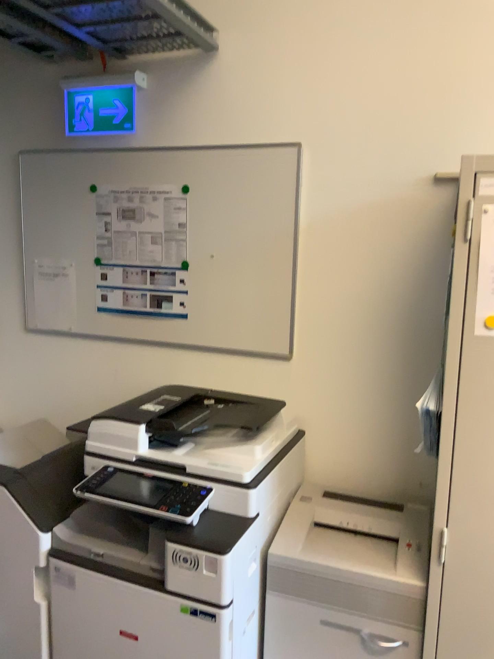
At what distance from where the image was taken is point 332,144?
183 cm

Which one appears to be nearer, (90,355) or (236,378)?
(236,378)

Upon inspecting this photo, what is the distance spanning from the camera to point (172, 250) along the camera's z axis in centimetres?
207

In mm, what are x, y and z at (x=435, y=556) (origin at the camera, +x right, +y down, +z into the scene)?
(480, 594, 1391)

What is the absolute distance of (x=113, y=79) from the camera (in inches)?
82.8

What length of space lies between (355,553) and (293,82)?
150 centimetres

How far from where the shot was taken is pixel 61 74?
2.16 meters

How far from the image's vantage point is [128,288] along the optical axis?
2166mm

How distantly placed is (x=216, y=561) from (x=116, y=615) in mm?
386

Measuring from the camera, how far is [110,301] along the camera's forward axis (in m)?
2.21

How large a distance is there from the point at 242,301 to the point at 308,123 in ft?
2.15

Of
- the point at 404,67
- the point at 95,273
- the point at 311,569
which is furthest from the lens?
the point at 95,273

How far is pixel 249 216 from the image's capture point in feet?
6.39

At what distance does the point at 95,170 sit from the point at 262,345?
95 centimetres

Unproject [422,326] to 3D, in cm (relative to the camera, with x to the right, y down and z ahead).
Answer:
(58, 2, 181)

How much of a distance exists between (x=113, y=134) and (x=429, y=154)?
3.80 ft

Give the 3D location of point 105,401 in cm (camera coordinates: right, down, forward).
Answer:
(-59, 33, 230)

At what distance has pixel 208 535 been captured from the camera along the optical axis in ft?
4.67

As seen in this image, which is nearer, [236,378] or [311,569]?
[311,569]

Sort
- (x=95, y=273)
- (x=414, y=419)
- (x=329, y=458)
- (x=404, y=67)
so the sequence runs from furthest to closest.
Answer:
(x=95, y=273) > (x=329, y=458) > (x=414, y=419) > (x=404, y=67)

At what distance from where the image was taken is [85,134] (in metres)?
2.12

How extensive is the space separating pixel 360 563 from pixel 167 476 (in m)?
0.59
